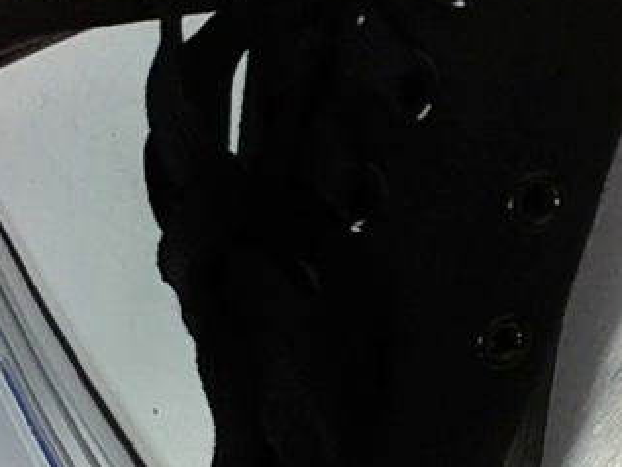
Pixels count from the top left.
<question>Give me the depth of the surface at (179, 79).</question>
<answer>Around 10.7 cm.</answer>
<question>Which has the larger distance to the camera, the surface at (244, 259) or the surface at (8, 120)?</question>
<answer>The surface at (8, 120).</answer>
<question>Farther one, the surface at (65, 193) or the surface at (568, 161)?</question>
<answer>The surface at (65, 193).</answer>
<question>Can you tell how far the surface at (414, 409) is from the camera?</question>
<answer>Around 9.5 cm.</answer>
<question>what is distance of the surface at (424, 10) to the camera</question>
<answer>Around 8.2 cm.</answer>
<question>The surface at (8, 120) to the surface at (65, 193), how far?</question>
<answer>Around 8.6 cm.</answer>
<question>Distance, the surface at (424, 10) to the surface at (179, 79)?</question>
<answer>Around 4.4 cm.</answer>
